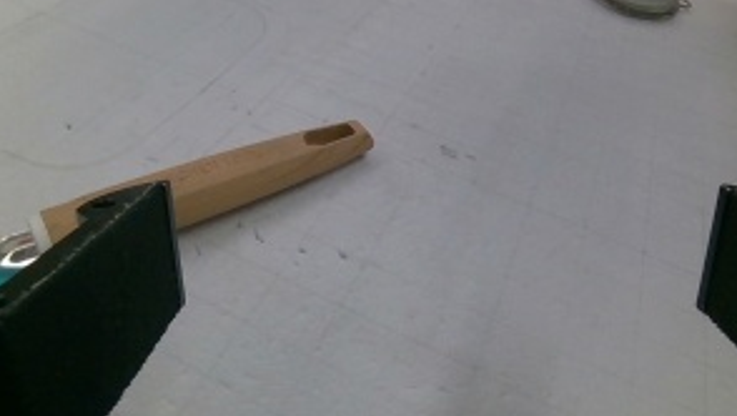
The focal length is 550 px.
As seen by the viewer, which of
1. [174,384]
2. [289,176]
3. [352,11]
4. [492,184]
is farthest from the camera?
[352,11]

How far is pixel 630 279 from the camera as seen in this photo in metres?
0.206

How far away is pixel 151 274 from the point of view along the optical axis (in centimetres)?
8.3

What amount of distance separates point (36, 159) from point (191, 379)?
0.110 meters

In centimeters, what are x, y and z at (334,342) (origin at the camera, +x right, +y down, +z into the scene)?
(-1.0, 4.2, 17.4)

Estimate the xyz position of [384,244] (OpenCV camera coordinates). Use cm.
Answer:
(0.6, 1.3, 20.2)

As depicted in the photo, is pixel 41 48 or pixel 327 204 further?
pixel 41 48

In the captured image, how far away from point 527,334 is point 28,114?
211 millimetres

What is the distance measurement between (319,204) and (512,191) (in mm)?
82

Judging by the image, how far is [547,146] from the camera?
0.827 ft

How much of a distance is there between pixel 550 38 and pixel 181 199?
0.241 metres

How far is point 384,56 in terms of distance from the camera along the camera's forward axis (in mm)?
283

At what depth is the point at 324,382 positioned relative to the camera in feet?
0.542

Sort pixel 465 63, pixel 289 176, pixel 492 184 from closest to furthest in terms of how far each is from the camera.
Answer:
1. pixel 289 176
2. pixel 492 184
3. pixel 465 63

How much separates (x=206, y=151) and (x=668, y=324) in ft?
0.613

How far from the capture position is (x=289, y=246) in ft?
0.641

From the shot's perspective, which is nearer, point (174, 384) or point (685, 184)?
point (174, 384)

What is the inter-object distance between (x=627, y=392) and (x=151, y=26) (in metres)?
0.264

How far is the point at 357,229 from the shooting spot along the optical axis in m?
0.204

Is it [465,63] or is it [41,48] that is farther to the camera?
[465,63]

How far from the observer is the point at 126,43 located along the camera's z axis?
0.261 metres

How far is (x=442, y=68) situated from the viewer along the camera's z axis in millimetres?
282

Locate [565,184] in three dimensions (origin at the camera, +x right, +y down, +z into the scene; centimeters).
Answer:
(8.7, -1.1, 23.6)
